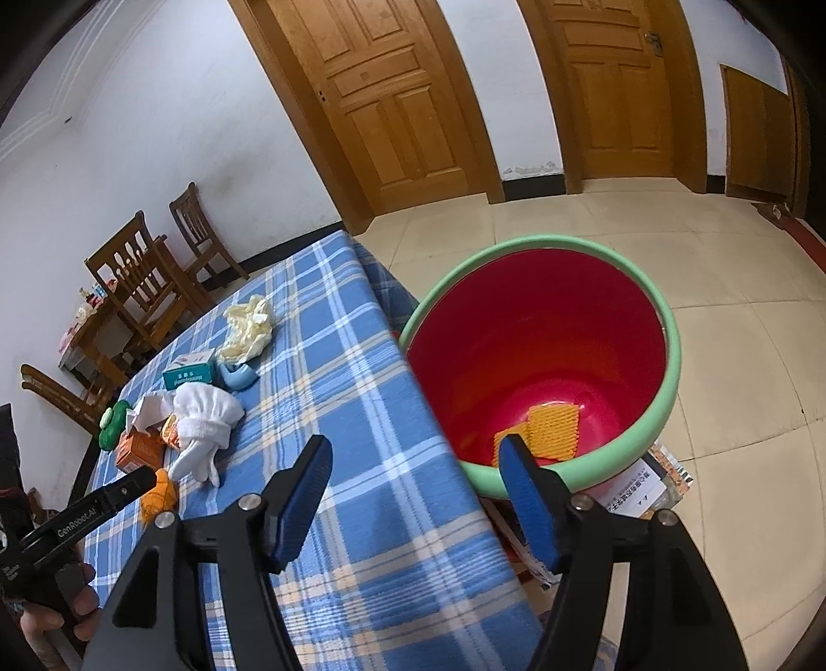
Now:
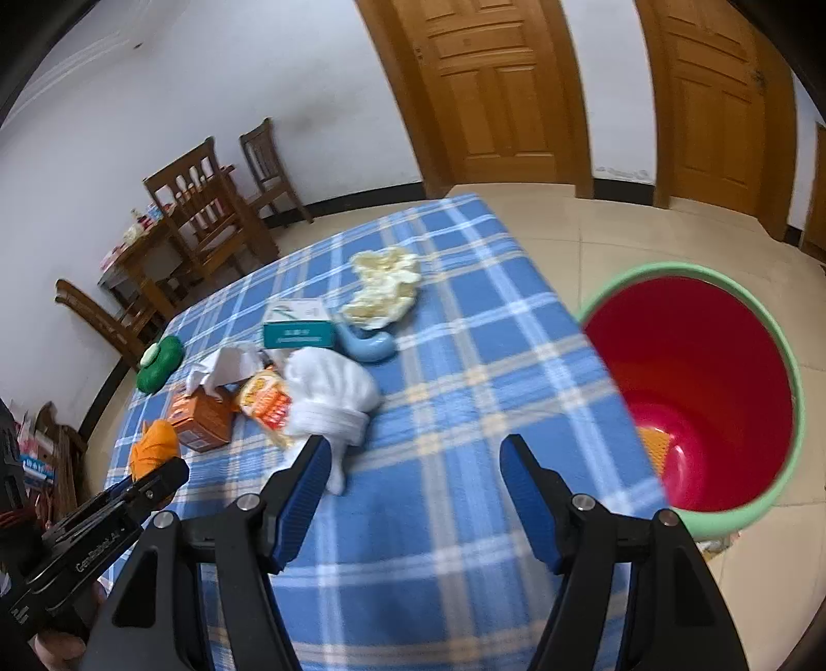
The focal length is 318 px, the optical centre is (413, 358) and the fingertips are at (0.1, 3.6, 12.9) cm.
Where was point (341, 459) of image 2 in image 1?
[212, 458]
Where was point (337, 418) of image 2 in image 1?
[203, 426]
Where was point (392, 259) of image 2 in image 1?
[252, 306]
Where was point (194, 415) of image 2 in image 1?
[132, 449]
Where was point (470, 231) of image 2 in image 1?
[326, 266]
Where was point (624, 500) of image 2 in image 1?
[402, 460]
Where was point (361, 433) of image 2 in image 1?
[228, 439]
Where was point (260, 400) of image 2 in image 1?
[172, 430]
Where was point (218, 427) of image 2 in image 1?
[151, 457]
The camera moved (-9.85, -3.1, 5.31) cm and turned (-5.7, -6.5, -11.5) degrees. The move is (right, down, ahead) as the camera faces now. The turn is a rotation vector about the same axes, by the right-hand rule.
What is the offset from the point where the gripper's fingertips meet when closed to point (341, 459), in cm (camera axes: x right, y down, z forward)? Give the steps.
Same point in image 1: (212, 458)
Lens distortion: too large to triangulate
Estimated depth ≈ 17.0 cm
Right of the camera ≈ -4.1 cm
Down from the camera ≈ 5.7 cm
From the fingertips = (right, down, depth) - fingertips = (-4.1, 5.7, 17.0) - (0.1, 3.6, 12.9) = (-4.2, 2.1, 4.1) cm
Between the fingers? no
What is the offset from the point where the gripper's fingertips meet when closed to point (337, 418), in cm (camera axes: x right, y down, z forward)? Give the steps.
Same point in image 1: (203, 426)
Lens distortion: too large to triangulate
Estimated depth ≈ 16.1 cm
Right of the camera ≈ -4.0 cm
Down from the camera ≈ 3.2 cm
From the fingertips = (right, down, depth) - fingertips = (-4.0, 3.2, 16.1) - (0.1, 3.6, 12.9) = (-4.1, -0.4, 3.2) cm
Between the fingers? no
